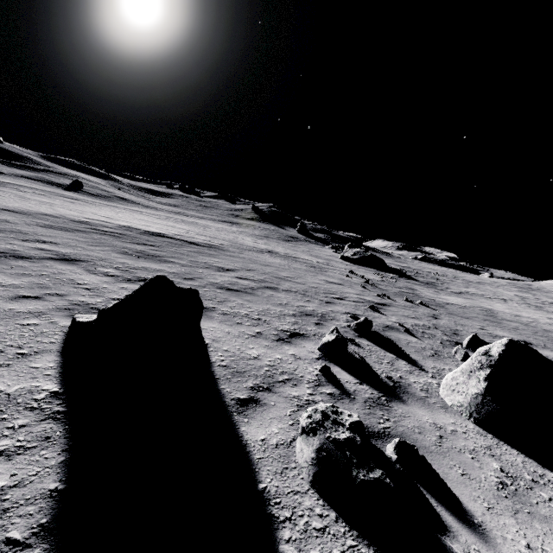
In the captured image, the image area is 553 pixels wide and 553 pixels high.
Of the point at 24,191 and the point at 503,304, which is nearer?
the point at 24,191

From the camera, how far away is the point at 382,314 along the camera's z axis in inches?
388

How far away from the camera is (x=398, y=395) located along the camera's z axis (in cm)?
439

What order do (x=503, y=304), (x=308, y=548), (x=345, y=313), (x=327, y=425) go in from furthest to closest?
(x=503, y=304) → (x=345, y=313) → (x=327, y=425) → (x=308, y=548)

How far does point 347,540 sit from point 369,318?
7417mm

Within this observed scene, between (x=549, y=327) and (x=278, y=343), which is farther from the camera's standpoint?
(x=549, y=327)

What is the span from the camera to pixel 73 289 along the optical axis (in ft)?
17.5

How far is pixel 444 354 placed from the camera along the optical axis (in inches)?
280

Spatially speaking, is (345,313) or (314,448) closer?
(314,448)

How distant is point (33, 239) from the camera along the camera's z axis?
8445 mm

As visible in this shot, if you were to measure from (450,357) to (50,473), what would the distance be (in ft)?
25.9

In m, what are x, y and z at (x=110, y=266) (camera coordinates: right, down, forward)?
(-4.59, -0.27, 7.62)

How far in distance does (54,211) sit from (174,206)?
5232cm

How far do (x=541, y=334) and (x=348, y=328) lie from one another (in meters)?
12.8

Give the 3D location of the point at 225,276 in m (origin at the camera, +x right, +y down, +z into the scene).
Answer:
(-1.83, -0.02, 9.99)

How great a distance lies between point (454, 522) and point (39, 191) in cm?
3331

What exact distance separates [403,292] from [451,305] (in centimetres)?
273

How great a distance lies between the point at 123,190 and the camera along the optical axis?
68125mm

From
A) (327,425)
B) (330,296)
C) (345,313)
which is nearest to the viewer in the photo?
(327,425)

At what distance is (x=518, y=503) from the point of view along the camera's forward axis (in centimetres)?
276

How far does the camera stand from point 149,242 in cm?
1305

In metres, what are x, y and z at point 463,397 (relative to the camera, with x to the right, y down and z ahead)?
(2.95, 1.90, 4.36)

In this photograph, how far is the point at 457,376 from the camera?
4641 millimetres
